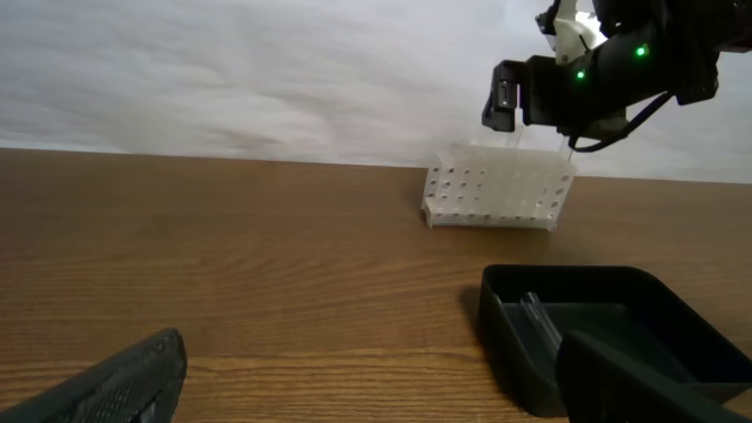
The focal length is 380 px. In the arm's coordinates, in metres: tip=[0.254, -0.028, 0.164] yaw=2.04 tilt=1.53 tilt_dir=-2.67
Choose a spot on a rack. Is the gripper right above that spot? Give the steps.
Rack: pixel (499, 188)
Going straight down, the gripper lands: below the image
Gap right in the image ≈ 0.169 m
Gap up in the image ≈ 0.377 m
Image right, in the arm's axes = (cos(yaw), sin(yaw)) = (cos(2.04), sin(2.04)) = (-0.452, 0.892)
Image up, in the arm's axes = (-sin(yaw), cos(yaw)) = (-0.892, -0.452)
Move = gap right × image right + gap up × image up = 0.169 × (-0.452, 0.892) + 0.377 × (-0.892, -0.452) = (-0.413, -0.020) m
Goal = tip + move = (0.254, -0.028) + (-0.413, -0.020) = (-0.159, -0.048) m
Distance to move = √((-0.413)² + (-0.020)²) = 0.413 m
Lined up (within 0.02 m)? 0.413 ≥ 0.02, so no
